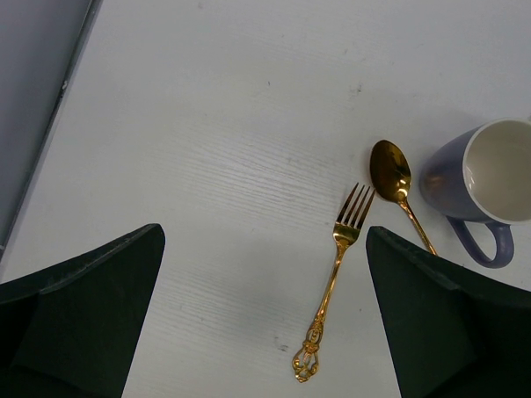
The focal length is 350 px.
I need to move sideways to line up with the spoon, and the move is 4.4 inches to the right.
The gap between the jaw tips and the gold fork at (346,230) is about 8.4 inches.
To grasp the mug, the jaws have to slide right.
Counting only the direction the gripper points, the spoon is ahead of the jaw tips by 5.7 inches.
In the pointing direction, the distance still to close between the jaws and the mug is 5.2 inches.
